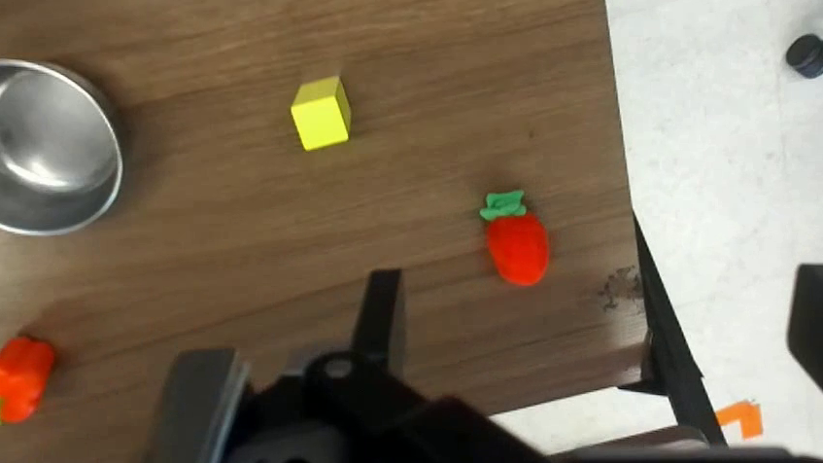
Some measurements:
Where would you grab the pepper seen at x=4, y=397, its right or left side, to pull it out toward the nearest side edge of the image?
left
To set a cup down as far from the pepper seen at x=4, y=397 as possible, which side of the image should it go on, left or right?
right
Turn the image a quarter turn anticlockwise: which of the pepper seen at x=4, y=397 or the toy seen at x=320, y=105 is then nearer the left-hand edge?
the toy
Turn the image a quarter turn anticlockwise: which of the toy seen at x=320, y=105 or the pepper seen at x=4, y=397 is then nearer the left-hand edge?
the toy
